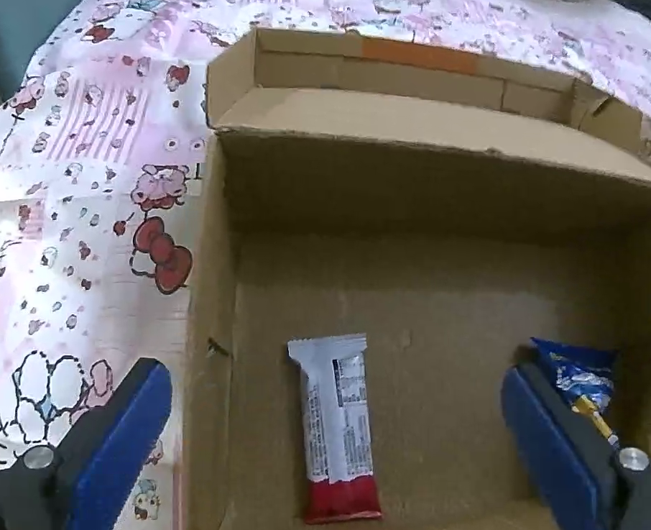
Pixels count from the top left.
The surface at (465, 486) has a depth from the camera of 23.1 centimetres.
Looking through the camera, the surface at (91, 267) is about 28.5 centimetres away.
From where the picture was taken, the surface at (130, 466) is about 8.4 centimetres away.
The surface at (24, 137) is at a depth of 33.9 centimetres.
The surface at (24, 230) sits 29.6 centimetres from the camera.
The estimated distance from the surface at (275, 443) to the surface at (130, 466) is 15.8 centimetres.
